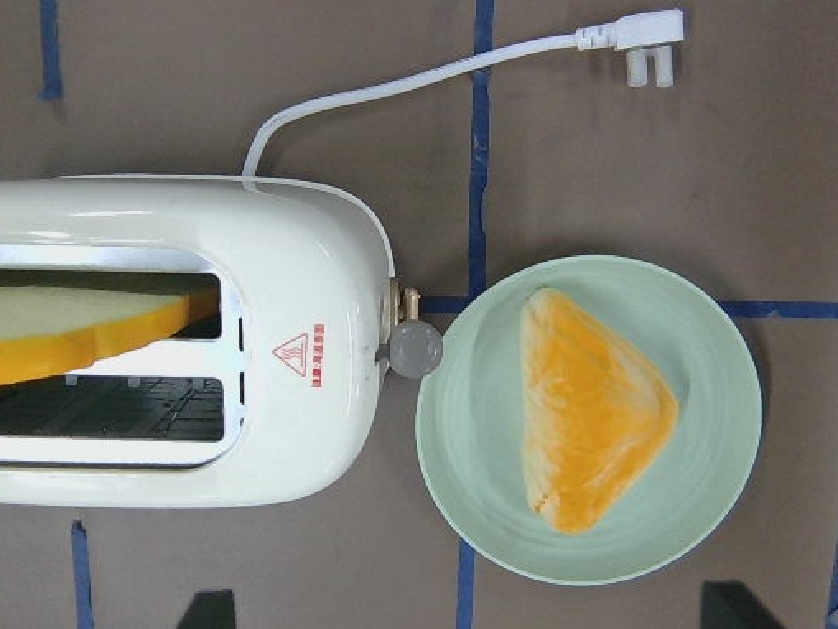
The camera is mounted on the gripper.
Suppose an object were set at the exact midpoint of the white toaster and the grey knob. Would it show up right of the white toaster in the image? yes
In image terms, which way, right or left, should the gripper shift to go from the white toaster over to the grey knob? right
